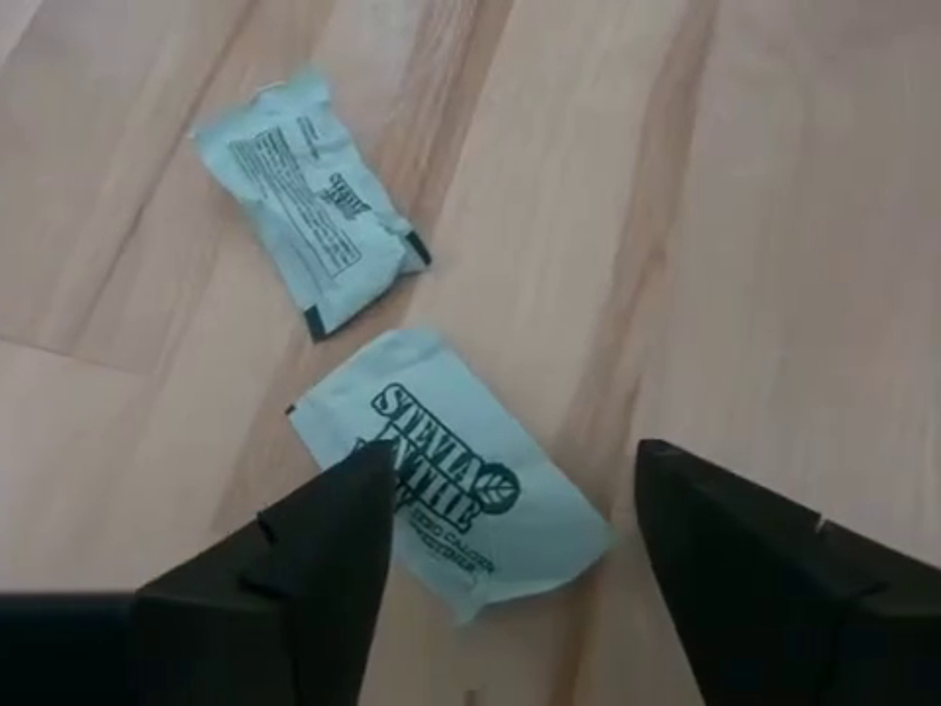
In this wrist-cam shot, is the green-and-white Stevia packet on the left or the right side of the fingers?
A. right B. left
B.
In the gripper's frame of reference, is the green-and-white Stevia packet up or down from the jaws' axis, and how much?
down: 4 millimetres
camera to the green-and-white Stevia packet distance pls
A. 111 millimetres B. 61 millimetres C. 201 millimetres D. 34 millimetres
A.
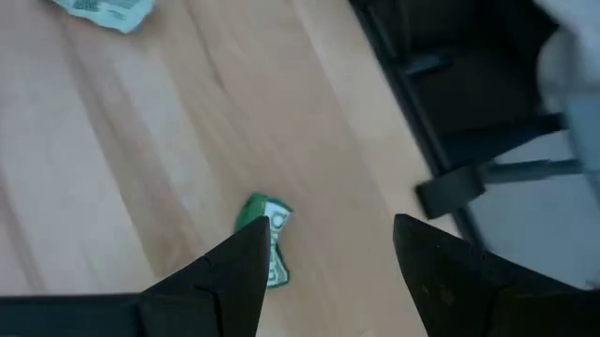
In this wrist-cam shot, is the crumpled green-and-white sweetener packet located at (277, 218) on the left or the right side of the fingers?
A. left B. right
A.
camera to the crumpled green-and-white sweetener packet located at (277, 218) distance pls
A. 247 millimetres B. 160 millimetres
B.
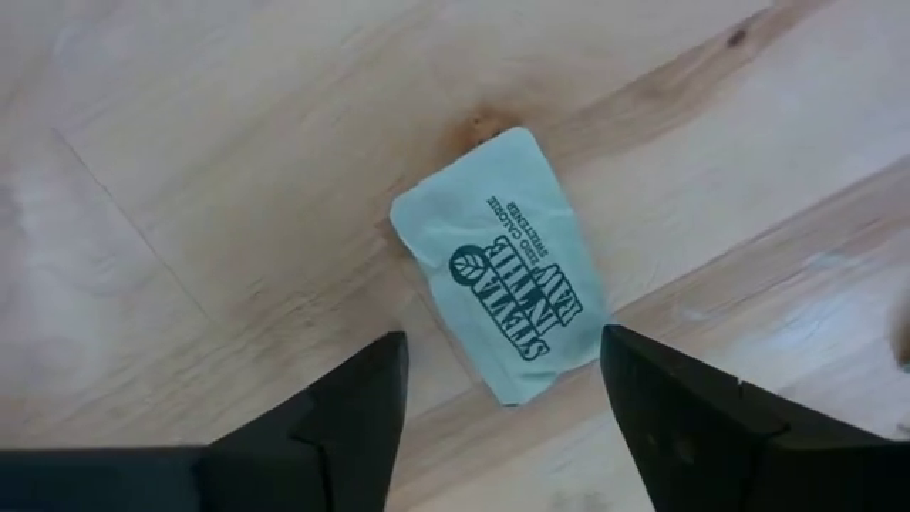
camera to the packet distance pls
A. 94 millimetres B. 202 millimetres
A.
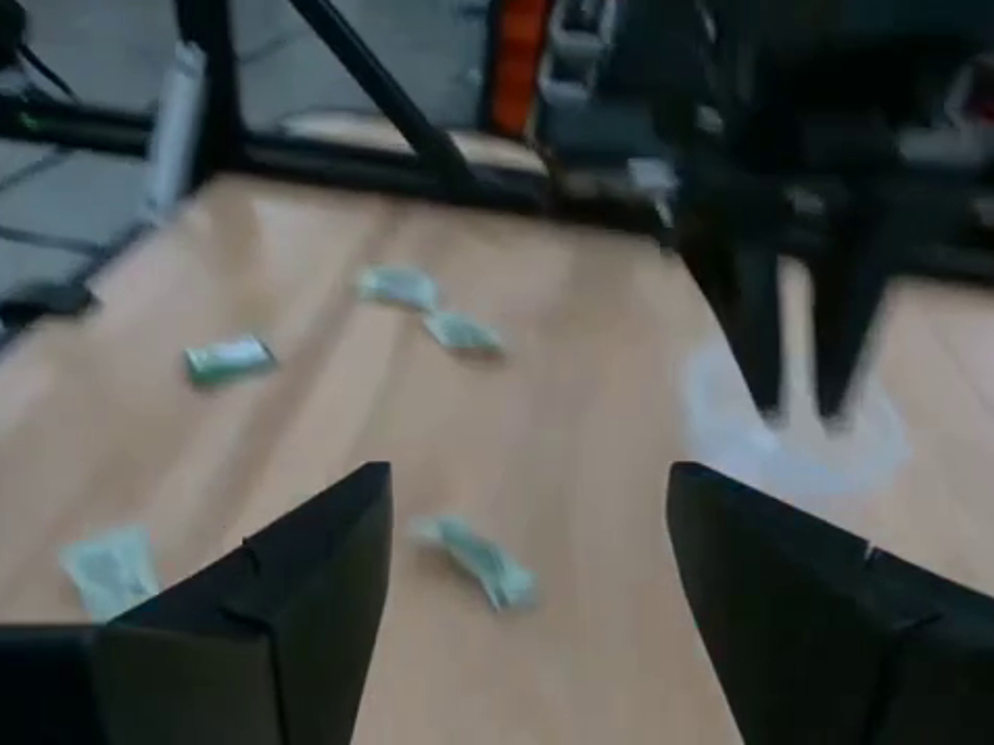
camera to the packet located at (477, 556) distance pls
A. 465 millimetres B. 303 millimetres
B.
